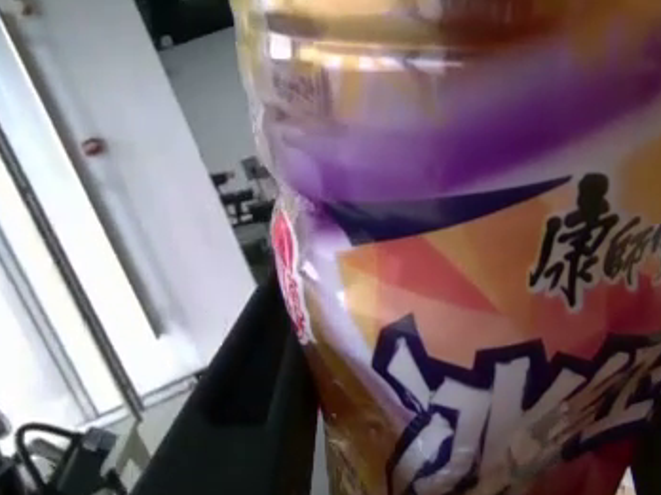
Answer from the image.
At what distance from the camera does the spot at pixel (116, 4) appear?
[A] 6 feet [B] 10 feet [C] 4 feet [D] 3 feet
B

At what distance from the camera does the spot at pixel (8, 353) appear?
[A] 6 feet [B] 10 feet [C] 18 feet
B

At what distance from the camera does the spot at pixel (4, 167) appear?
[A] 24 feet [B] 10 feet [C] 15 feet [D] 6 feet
B

